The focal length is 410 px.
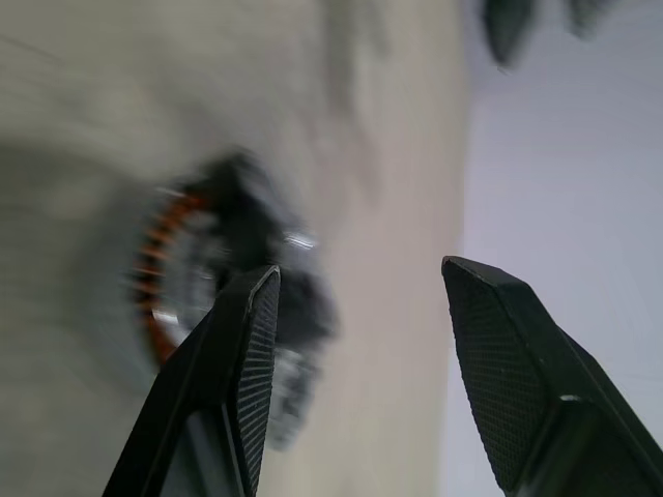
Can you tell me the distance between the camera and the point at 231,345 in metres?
0.068

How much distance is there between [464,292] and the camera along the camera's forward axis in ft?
0.295

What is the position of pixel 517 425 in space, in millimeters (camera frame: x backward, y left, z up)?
(-67, -31, -29)

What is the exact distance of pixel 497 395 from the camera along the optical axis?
73 millimetres

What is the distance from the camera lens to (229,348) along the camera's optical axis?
0.067 m

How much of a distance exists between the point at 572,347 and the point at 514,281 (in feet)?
0.054

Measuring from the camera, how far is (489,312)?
7.6 centimetres

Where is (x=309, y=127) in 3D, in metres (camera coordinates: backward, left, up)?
(-0.275, 0.011, 0.082)

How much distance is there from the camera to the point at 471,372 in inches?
3.38

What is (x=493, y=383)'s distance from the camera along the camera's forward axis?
75 mm

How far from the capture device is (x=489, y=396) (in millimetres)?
77

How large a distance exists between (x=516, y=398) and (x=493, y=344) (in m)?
0.011

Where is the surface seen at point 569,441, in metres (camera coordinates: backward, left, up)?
(-0.059, -0.036, -0.028)

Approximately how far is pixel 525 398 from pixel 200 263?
0.369ft

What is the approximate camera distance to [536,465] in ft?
0.207
